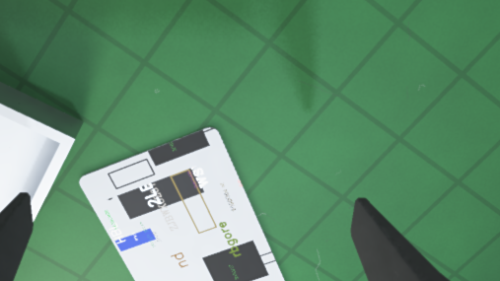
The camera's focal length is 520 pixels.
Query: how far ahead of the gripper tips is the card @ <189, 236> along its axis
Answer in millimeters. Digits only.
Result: 40
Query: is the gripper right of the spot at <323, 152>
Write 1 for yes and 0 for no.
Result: 0
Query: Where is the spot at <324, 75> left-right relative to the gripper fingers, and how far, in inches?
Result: right 1.7
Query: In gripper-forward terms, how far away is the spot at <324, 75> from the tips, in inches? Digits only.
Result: 1.6
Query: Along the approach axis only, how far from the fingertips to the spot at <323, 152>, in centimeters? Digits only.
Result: 4.1
